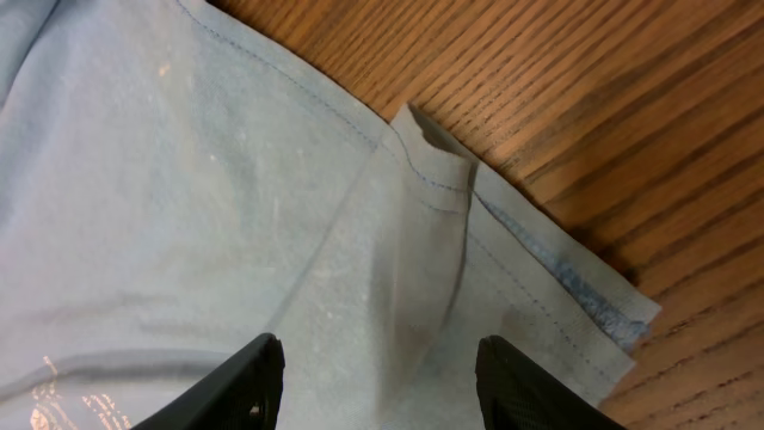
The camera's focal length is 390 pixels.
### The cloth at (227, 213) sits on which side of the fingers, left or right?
left

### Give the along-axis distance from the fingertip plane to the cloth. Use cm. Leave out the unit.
8.9

